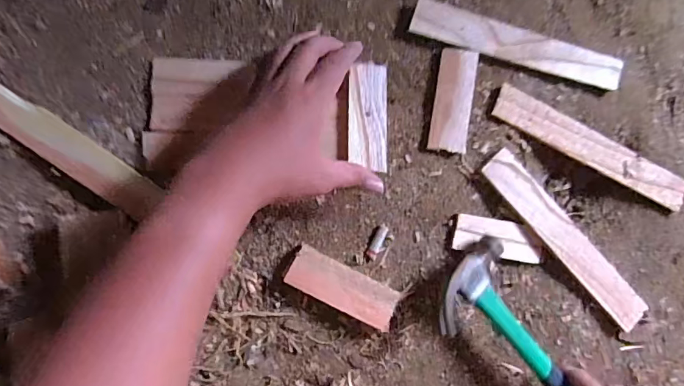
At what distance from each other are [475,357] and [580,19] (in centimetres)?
35.9

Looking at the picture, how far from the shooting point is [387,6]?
0.46 metres

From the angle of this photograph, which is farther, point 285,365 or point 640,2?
point 640,2

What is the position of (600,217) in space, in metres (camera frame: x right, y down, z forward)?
(0.265, 0.025, 0.475)

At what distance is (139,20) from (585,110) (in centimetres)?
44.2

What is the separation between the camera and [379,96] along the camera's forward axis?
436 mm

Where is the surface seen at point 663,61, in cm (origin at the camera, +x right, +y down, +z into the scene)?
(33.6, -13.7, 48.4)

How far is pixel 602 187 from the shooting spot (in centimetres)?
47.6

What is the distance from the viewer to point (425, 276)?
1.450ft

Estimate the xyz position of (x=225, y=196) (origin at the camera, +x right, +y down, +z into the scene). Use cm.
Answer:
(-7.6, 0.3, 30.4)

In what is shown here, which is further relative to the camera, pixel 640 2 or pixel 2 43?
pixel 640 2

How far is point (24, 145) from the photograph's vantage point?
0.41 metres

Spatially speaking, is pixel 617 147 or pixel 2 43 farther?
pixel 617 147

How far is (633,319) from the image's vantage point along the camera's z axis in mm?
457

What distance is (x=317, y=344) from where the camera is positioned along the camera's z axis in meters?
0.43

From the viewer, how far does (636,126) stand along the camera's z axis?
0.48 metres

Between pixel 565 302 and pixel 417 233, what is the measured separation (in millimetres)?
163

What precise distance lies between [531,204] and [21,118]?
0.47 metres

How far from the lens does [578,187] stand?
0.48 metres

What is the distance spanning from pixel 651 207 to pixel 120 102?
52.7 centimetres

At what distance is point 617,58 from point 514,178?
0.539 feet
